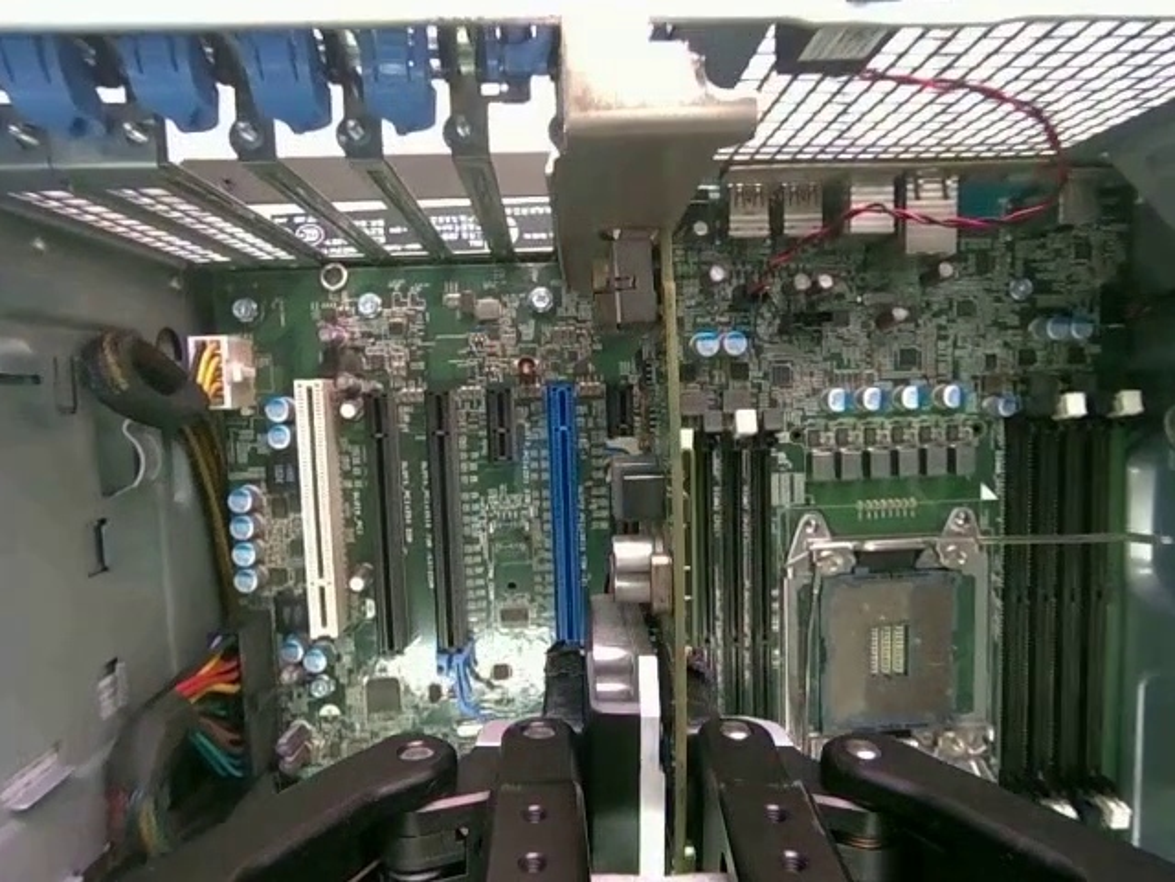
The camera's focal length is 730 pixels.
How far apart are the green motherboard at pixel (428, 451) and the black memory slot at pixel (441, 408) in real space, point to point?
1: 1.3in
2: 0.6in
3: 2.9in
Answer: 2
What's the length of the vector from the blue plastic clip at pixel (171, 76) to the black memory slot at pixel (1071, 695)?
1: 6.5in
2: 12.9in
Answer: 2
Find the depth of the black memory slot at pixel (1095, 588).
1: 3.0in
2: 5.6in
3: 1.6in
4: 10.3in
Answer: 4
